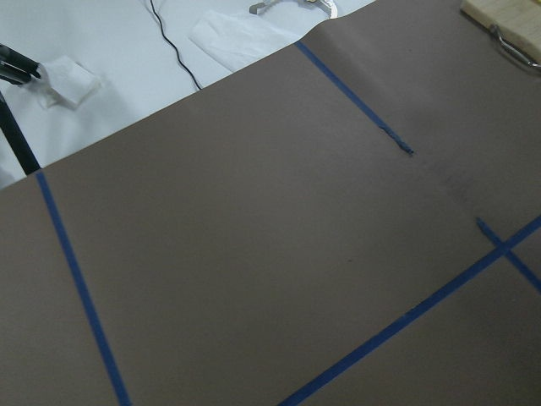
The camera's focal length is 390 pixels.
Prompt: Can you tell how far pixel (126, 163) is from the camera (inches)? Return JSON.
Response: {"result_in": 19.7}

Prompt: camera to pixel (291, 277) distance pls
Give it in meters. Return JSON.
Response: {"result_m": 0.421}

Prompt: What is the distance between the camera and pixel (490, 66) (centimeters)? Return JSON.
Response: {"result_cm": 54.1}

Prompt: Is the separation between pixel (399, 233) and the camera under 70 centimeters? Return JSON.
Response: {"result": true}

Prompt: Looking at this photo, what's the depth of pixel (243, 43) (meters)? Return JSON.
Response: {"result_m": 0.739}

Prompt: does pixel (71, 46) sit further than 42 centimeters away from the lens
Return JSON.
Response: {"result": true}

